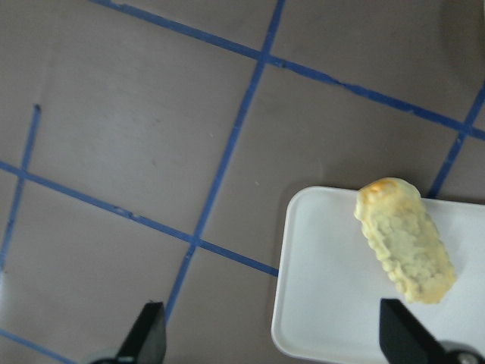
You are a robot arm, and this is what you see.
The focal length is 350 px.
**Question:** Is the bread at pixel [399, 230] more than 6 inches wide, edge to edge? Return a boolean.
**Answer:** False

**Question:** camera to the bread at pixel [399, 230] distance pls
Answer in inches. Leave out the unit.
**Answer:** 14.3

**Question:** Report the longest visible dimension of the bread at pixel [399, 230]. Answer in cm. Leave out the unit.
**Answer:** 14.7

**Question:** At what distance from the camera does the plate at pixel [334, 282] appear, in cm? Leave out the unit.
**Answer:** 43.1

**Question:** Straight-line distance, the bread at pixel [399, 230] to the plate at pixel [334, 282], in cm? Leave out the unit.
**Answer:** 11.1

